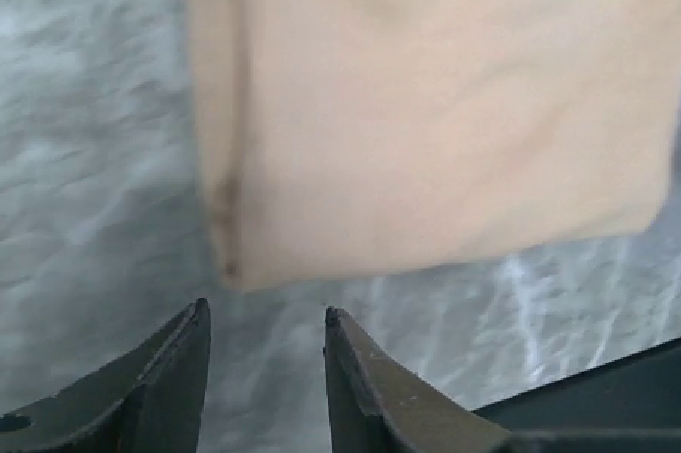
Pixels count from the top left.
Going 20 cm along the direction the fingers point: short of the tan cloth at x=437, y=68 still? Write 1 for yes and 0 for no.
Answer: 0
Operator check: the tan cloth left or right of TCP?
Answer: Right.
